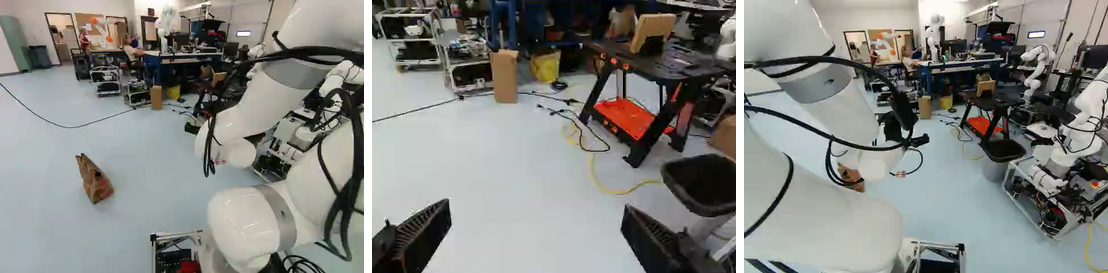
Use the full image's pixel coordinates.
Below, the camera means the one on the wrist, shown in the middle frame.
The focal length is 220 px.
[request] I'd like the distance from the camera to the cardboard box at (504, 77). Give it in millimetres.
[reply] Roughly 2193 mm.
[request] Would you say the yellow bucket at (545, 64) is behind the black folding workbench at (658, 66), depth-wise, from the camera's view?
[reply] Yes.
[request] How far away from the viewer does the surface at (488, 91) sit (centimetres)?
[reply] Roughly 250 cm.
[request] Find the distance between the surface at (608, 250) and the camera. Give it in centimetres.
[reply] Roughly 105 cm.
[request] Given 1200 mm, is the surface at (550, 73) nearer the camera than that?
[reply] No.
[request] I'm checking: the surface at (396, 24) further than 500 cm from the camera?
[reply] No.
